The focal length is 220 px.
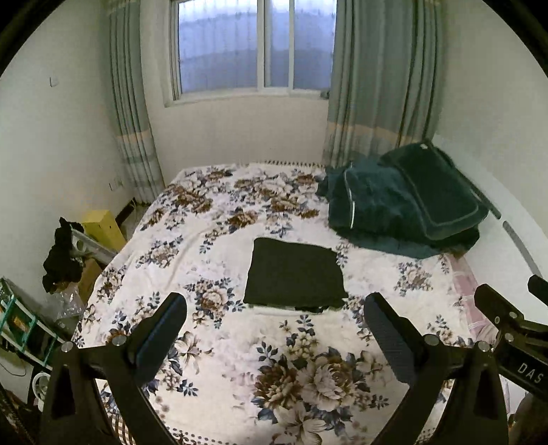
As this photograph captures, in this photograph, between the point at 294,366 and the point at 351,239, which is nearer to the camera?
the point at 294,366

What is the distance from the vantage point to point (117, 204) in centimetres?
171.4

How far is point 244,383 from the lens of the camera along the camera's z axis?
48.4 centimetres

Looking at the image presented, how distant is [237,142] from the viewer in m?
1.63

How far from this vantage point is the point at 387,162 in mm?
1105

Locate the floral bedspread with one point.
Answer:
(237, 344)

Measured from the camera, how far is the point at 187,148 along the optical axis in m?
1.68

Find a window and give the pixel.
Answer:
(255, 44)

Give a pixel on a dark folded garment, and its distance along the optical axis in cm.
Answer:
(295, 274), 69.0 cm

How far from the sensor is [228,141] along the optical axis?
1.63 m

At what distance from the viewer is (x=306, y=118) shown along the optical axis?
1473mm

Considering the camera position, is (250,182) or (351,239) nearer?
(351,239)

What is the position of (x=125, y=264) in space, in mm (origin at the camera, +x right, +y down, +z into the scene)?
(-674, 184, 795)

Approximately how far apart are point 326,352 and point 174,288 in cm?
57.8

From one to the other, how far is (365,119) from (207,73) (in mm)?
1328

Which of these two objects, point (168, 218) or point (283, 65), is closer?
point (168, 218)

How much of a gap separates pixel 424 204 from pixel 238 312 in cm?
91.6

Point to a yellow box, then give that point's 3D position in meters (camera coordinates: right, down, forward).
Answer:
[102, 227], at (-1.286, 0.022, 1.250)

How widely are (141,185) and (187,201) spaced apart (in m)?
1.01

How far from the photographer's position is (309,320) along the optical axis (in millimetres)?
657

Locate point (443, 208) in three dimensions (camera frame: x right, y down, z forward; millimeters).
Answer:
(781, -73, 768)

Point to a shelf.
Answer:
[11, 322]
